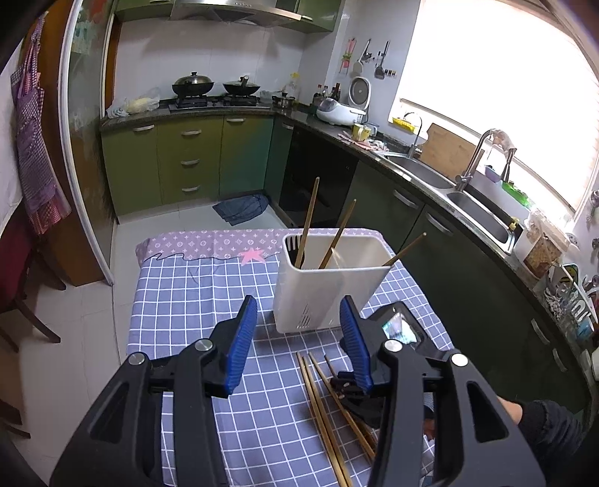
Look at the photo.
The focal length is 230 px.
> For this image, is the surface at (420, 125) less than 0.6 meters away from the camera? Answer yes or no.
No
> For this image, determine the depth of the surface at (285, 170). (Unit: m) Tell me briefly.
1.62 meters.
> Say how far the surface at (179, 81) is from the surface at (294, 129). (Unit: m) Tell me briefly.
Around 0.92 meters.
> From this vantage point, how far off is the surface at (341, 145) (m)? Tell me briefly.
1.09 meters, roughly.
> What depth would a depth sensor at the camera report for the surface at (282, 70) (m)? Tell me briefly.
Around 1.76 meters.
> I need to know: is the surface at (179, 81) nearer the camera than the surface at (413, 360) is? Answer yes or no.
No
